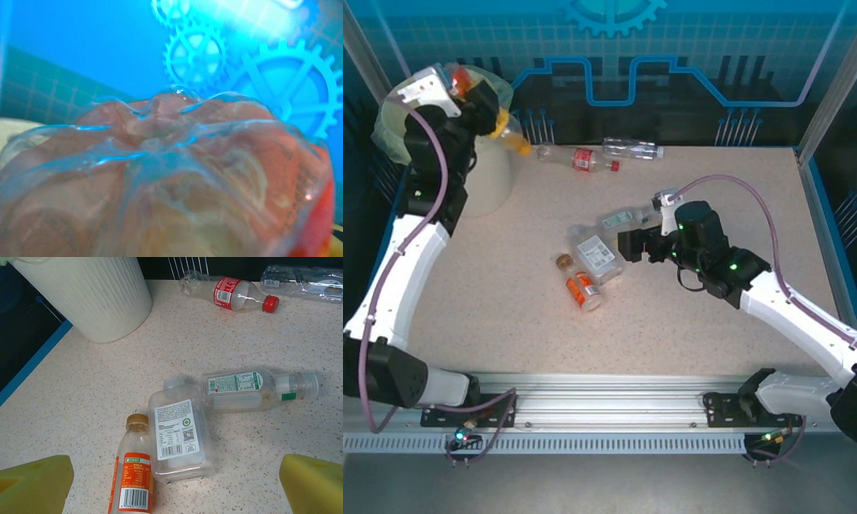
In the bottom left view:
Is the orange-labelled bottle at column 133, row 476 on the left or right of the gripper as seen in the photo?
left

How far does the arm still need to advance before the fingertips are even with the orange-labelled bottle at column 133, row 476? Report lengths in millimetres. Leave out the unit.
129

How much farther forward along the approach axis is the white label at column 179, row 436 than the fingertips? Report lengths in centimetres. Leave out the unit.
17

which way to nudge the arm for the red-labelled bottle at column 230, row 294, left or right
right

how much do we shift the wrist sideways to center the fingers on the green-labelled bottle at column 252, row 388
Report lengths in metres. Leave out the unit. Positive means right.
0.11

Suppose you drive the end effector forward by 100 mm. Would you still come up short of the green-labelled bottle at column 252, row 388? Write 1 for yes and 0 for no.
1

